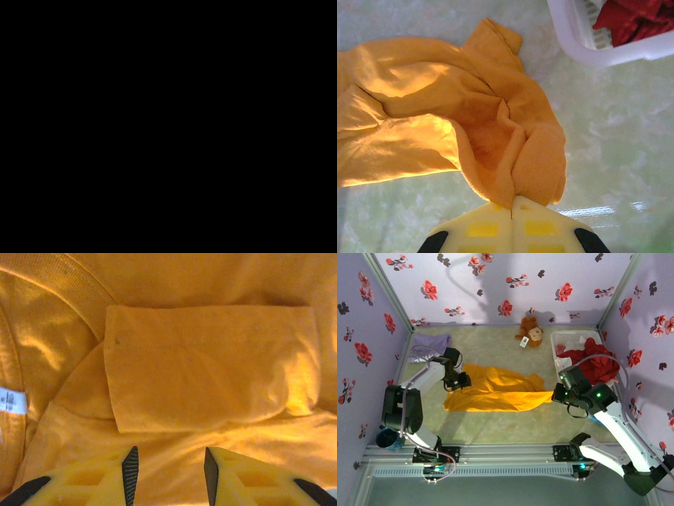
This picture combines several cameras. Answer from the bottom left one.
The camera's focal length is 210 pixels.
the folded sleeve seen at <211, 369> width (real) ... 2.8 inches
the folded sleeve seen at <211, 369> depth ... 5.1 inches
